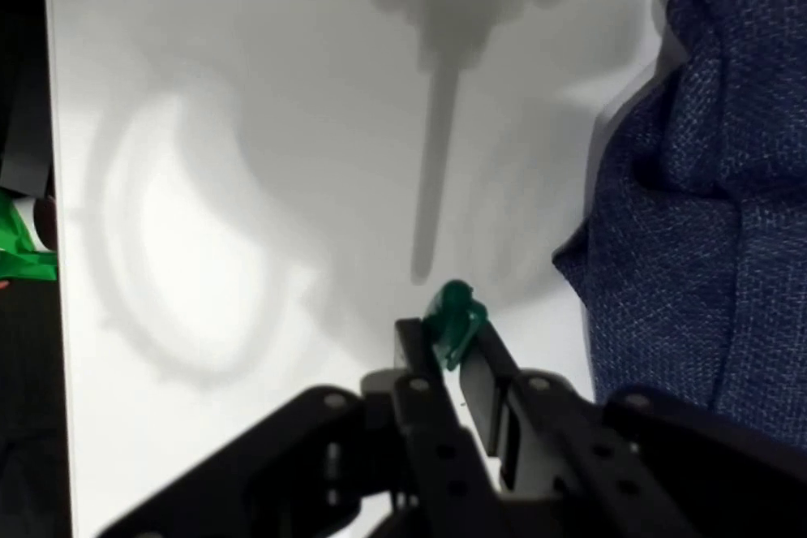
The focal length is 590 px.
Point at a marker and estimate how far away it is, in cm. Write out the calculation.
Location: (455, 320)
Opposite edges: (428, 308), (474, 338)
Size in pixels = sqrt((474 - 428)**2 + (338 - 308)**2) = 55 px
True size ~ 1.5 cm
Distance = focal length * true size / size in pixels = 590 * 1.5 / 55 = 16.1 cm
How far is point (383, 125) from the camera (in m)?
0.288
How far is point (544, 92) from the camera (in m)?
0.290
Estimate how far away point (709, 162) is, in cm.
27.6
